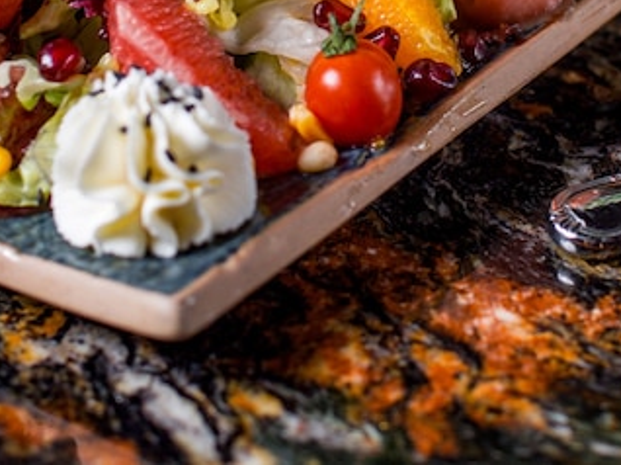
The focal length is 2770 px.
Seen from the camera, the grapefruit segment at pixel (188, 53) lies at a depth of 64 centimeters.
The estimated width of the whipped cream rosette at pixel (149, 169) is 4 centimeters.
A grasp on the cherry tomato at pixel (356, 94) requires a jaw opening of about 2 centimeters.
